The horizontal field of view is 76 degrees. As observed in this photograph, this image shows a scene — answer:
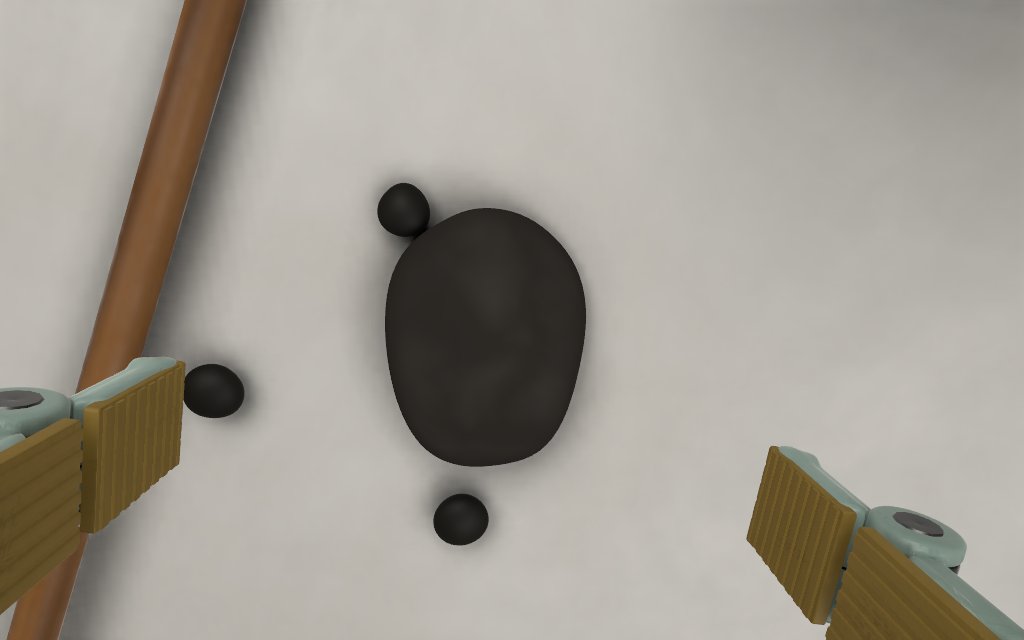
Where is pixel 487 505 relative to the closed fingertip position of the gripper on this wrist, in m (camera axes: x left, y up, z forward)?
(0.009, -0.101, 0.302)

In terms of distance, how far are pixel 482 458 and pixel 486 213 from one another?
165mm

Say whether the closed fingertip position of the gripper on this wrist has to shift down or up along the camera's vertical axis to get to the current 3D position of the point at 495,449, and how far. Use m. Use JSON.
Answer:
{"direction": "down", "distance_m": 0.047}

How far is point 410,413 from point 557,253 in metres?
0.145

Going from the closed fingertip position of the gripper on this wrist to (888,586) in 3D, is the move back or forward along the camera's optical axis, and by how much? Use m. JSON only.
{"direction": "back", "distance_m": 0.057}

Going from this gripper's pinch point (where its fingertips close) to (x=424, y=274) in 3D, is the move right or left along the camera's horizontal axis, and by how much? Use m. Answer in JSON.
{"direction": "left", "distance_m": 0.046}

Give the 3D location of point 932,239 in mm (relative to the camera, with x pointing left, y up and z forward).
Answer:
(-298, 57, 465)

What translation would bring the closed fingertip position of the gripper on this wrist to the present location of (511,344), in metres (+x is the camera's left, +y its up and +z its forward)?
(-0.010, 0.025, 0.221)

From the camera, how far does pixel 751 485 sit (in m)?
0.505

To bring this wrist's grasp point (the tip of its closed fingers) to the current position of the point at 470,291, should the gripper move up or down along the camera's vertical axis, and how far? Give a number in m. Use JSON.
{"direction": "up", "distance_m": 0.059}

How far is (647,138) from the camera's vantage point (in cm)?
44.4

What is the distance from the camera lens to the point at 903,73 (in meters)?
0.439

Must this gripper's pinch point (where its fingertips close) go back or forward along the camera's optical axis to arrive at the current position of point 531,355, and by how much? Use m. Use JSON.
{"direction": "forward", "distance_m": 0.227}

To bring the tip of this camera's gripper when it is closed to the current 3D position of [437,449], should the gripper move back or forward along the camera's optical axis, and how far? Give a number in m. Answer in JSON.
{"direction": "forward", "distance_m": 0.241}

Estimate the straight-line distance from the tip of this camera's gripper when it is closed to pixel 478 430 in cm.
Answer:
23.6

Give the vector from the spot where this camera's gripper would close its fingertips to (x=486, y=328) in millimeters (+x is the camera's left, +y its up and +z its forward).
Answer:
(6, 35, 216)

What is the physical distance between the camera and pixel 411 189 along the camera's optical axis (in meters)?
0.432

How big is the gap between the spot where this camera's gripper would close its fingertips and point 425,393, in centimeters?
23.2

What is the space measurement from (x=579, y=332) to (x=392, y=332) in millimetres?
126

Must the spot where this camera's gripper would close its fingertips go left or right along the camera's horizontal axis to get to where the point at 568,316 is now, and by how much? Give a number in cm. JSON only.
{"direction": "right", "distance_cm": 4.8}
